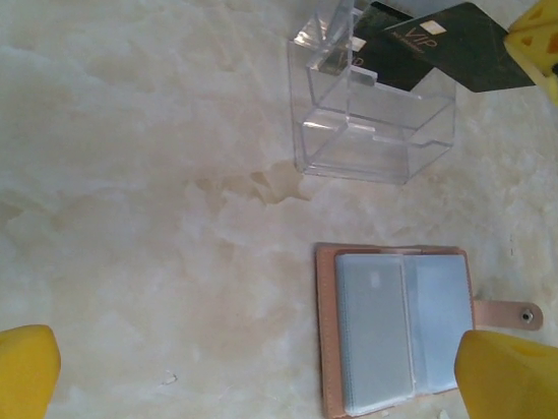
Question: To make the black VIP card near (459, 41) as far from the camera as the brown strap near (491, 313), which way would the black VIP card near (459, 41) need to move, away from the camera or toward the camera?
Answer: away from the camera

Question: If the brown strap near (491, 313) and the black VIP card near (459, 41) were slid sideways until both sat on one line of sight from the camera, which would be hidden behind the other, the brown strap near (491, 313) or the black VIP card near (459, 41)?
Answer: the brown strap

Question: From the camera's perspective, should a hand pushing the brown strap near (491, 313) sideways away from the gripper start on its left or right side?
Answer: left

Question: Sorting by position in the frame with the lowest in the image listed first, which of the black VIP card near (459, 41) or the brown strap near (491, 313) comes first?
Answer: the brown strap

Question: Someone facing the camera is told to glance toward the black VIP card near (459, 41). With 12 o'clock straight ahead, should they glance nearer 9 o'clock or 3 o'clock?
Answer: 9 o'clock

